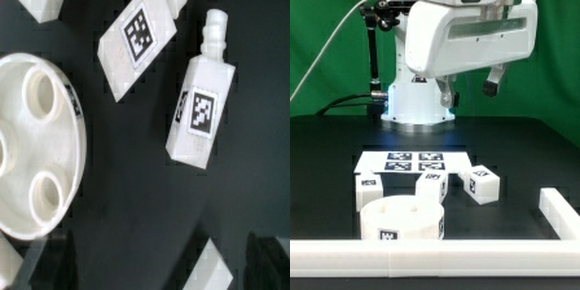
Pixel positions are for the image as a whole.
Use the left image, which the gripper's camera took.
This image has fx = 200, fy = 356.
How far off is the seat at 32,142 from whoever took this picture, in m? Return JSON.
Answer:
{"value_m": 0.213}
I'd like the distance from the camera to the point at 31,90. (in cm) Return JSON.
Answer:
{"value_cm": 19.9}
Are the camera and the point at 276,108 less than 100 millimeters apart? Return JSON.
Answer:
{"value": false}
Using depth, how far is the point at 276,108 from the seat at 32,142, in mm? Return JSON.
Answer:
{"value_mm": 272}
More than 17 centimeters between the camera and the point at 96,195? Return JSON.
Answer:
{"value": true}
